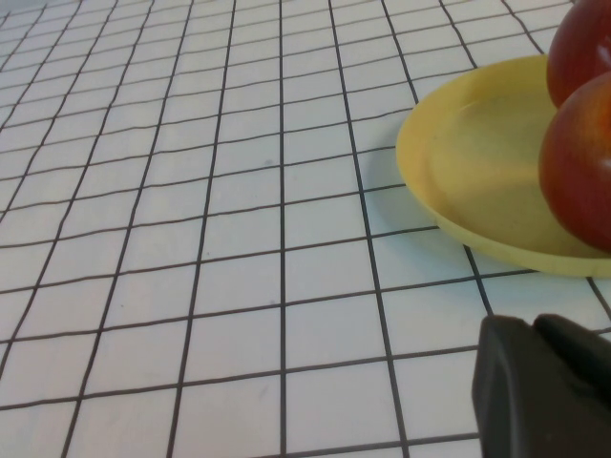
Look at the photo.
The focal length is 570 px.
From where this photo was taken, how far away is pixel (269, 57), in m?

0.503 m

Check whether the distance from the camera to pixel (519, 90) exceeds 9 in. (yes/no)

yes

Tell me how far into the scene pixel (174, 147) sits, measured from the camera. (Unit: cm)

43.1 cm

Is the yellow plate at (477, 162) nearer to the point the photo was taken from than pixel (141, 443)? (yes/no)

no

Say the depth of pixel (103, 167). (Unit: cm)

43.2 cm

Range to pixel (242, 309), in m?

0.301 m

